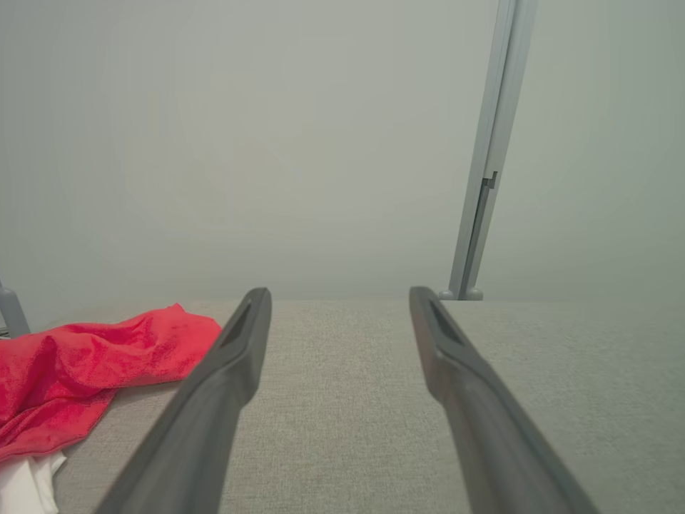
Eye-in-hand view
Depth reading at the surface at 120,235? In centimeters, please. Digits only. 69.0
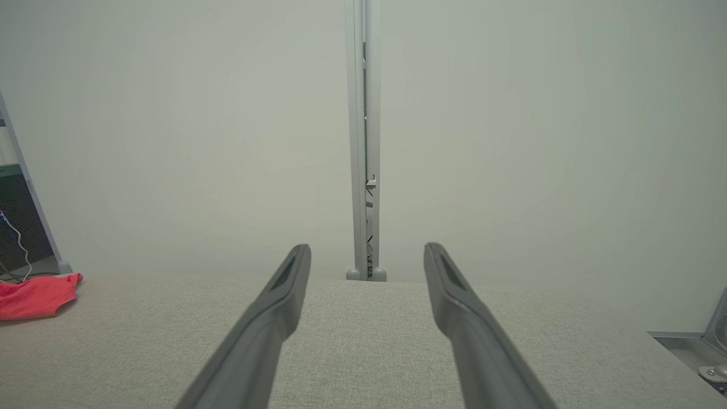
Depth reading at the surface at 404,144? In centimeters, please. Digits only. 67.1
